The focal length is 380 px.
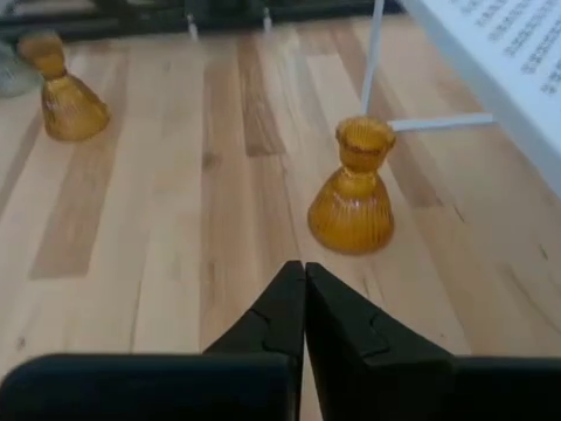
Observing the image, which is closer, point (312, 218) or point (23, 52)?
point (312, 218)

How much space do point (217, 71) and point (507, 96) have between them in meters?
0.375

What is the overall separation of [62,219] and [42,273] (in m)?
0.053

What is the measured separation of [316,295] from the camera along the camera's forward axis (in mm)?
84

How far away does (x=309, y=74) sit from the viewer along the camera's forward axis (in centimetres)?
45.9

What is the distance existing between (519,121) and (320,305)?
0.411 ft

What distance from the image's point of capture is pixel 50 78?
1.191 ft

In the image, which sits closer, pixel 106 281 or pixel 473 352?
pixel 473 352

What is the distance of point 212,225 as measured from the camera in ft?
1.019

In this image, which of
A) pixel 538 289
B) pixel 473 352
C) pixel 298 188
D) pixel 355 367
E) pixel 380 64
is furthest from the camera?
pixel 380 64

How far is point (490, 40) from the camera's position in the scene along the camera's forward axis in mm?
189

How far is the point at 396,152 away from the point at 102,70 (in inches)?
14.93

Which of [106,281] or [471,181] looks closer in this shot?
[106,281]

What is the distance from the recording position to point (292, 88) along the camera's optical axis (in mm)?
441

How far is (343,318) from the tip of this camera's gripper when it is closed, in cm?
3.9

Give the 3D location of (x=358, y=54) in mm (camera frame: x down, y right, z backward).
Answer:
(-200, 99, -487)

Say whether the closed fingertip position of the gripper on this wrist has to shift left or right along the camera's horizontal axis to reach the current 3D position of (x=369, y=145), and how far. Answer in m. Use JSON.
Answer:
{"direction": "right", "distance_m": 0.048}

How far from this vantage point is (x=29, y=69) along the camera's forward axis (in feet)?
1.480

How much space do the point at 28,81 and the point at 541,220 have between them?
1.843 feet

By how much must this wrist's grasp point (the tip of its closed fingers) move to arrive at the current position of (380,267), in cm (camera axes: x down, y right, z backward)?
(2.3, 6.7, -17.3)

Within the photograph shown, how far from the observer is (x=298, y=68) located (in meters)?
0.469

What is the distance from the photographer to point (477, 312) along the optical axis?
258 millimetres

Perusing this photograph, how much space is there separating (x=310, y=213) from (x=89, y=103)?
26.5 cm

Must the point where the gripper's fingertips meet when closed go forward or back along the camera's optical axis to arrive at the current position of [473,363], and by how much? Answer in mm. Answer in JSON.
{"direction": "back", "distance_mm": 74}

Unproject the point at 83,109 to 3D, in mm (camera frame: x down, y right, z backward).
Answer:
(-105, -204, -384)

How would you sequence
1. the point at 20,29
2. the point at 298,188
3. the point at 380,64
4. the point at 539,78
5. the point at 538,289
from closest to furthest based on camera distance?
the point at 539,78 < the point at 538,289 < the point at 298,188 < the point at 380,64 < the point at 20,29

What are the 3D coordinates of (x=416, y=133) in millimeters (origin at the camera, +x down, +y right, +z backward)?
(-76, 136, -382)
